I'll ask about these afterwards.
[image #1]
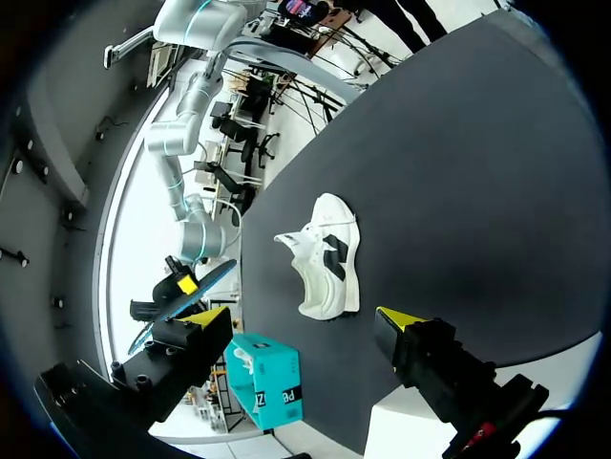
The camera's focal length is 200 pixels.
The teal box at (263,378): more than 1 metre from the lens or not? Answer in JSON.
{"answer": false}
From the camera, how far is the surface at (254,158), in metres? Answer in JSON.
{"answer_m": 3.88}
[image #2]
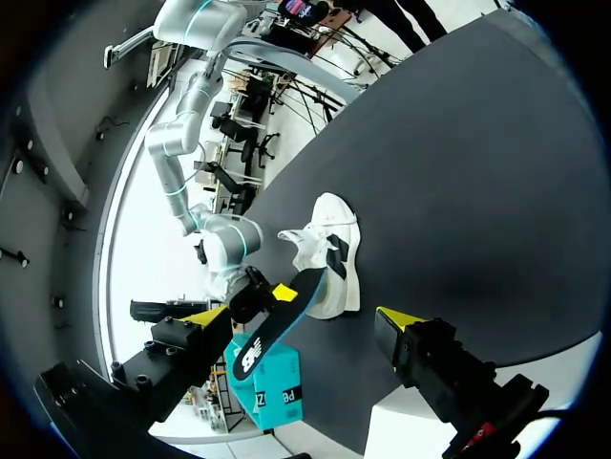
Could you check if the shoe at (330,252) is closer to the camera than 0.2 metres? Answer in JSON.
{"answer": false}
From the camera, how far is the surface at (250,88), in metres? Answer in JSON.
{"answer_m": 2.84}
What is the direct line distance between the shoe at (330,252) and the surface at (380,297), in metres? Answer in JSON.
{"answer_m": 0.14}
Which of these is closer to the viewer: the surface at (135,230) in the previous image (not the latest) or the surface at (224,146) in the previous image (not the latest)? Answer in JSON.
{"answer": "surface at (135,230) in the previous image (not the latest)"}
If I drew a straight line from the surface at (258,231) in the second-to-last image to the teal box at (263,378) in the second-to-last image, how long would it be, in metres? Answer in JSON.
{"answer_m": 0.67}
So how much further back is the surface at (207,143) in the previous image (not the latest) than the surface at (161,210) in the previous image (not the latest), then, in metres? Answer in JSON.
{"answer_m": 0.75}
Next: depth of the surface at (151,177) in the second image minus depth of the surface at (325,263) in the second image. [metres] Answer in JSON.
{"answer_m": 2.40}
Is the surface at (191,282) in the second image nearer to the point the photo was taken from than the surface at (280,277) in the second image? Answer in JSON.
{"answer": false}
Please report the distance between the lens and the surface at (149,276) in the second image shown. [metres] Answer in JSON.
{"answer_m": 2.47}
